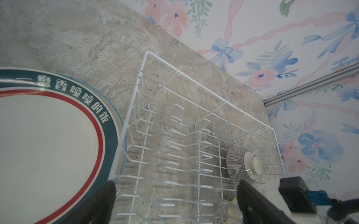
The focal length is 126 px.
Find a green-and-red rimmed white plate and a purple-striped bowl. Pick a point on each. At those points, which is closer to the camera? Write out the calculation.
Green-and-red rimmed white plate: at (48, 135), depth ≈ 16.9 cm
Purple-striped bowl: at (237, 162), depth ≈ 34.6 cm
Compare the depths: 16.9 < 34.6
Closer to the camera: green-and-red rimmed white plate
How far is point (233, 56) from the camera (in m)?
0.528
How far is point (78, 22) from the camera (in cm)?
27.3
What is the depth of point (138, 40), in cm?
35.4
